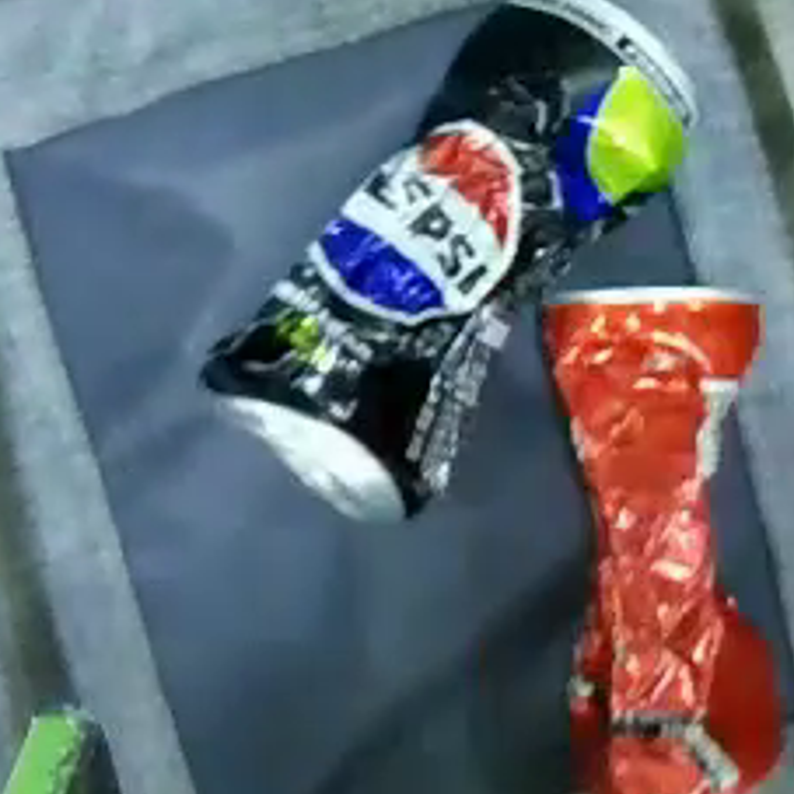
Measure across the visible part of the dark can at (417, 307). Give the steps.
Actual size ≈ 12.9 cm
Edge pixels: (291, 462), (646, 29)
Size in pixels = √((646 - 291)² + (462 - 29)²) = 560 px
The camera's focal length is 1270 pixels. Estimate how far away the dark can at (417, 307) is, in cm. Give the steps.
Distance = focal length · actual size / size in pixels = 1270 · 12.9 / 560 = 29.3 cm
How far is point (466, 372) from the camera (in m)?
0.289
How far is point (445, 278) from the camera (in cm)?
27.8
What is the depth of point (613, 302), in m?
0.273
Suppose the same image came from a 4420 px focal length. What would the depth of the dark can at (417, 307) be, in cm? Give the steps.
Distance = focal length · actual size / size in pixels = 4420 · 12.9 / 560 = 101.8 cm
